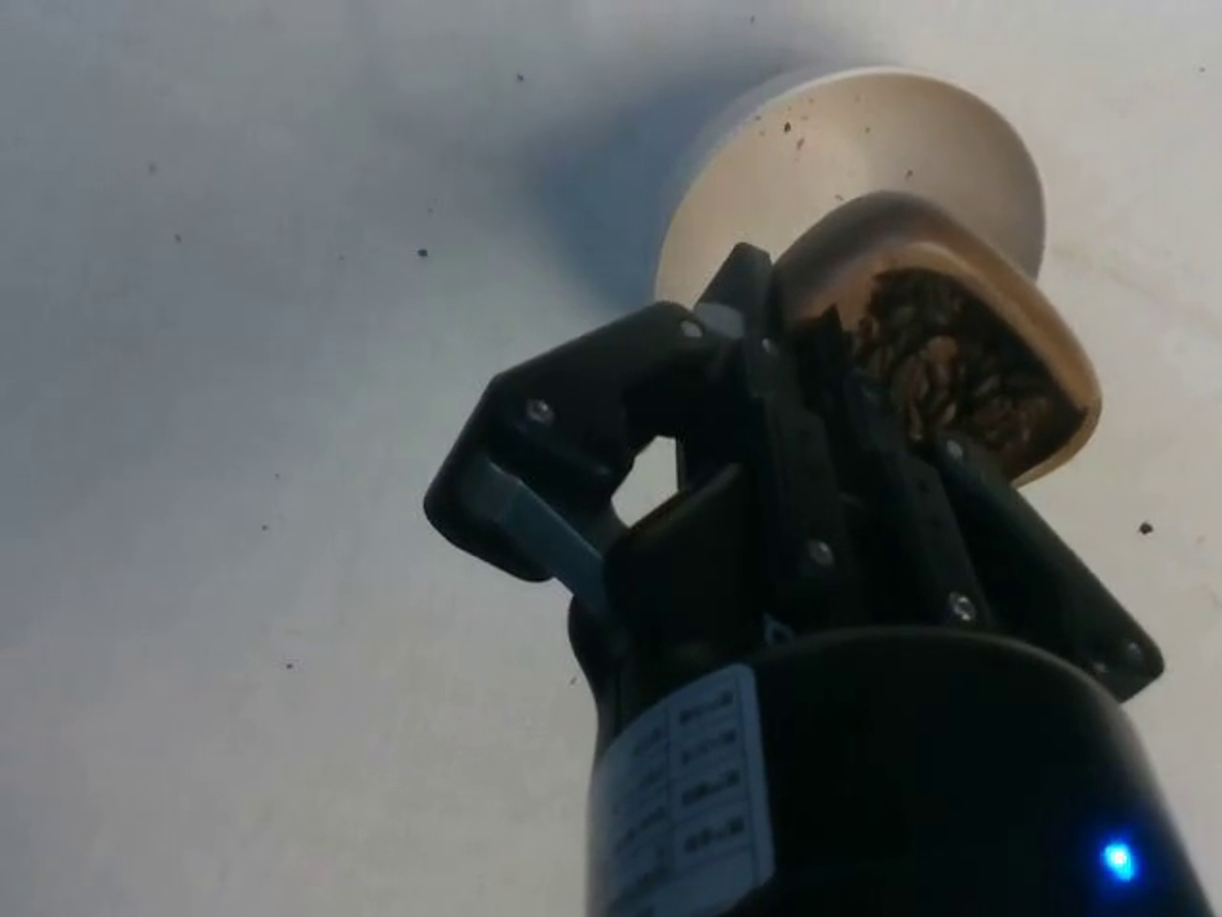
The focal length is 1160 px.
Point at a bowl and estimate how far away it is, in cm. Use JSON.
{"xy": [808, 144], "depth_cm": 36.8}
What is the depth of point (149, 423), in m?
0.392
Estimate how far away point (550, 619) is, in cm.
47.0
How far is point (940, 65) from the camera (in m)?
0.361
